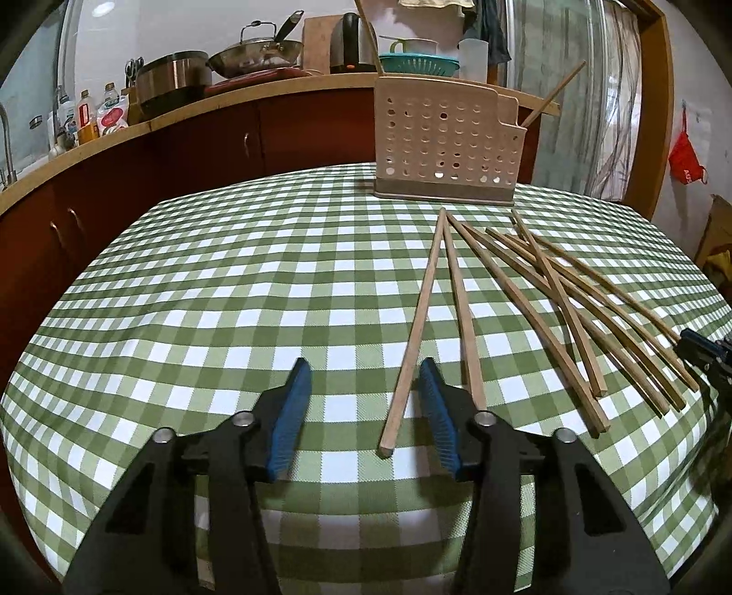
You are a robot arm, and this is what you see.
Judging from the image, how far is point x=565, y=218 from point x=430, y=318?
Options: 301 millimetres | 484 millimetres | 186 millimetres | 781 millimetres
301 millimetres
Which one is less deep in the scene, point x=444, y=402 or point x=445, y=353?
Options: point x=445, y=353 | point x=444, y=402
point x=444, y=402
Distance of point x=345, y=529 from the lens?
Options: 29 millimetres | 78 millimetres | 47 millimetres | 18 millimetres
78 millimetres
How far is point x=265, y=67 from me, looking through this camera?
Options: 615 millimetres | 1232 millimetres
615 millimetres
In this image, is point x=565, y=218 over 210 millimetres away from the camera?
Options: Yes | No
Yes
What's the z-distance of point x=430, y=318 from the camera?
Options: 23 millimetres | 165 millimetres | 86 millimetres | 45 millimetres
165 millimetres
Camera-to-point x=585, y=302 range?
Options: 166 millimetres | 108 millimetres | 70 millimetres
166 millimetres
